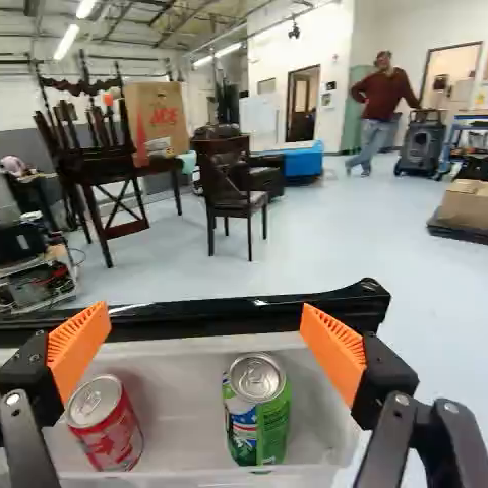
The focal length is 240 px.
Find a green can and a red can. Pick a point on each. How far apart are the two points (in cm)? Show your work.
Green can: pixel (255, 385), depth ≈ 21.9 cm
Red can: pixel (100, 416), depth ≈ 22.4 cm
Difference in the image plane ≈ 14.7 cm
Depth difference = 22.4 - 21.9 = 0.5 cm
Distance = √(difference in the image plane² + depth difference²) = √(14.7² + 0.5²) = 14.7 cm
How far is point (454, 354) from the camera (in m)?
1.035
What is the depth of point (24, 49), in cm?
572.0
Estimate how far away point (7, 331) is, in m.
0.246
